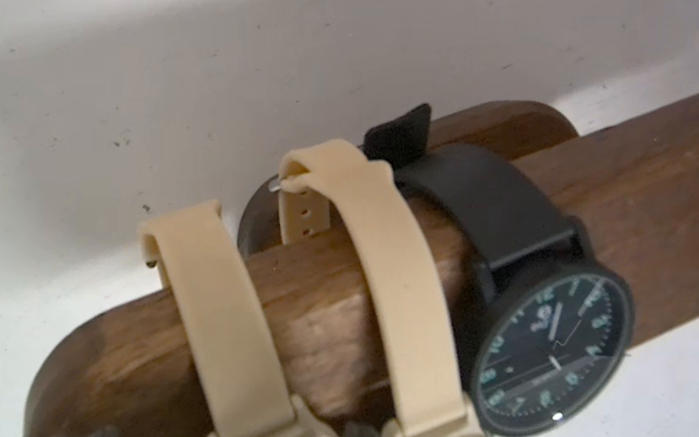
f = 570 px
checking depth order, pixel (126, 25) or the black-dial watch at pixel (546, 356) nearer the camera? That's the black-dial watch at pixel (546, 356).
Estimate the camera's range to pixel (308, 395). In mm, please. Maybe 114 mm.
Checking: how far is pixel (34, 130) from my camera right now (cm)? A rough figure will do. I'd say 16 cm.
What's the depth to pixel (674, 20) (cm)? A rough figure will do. Depth: 25 cm.
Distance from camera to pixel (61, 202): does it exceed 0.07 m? Yes.
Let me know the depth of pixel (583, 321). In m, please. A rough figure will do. It's roughly 0.13 m from the lens.
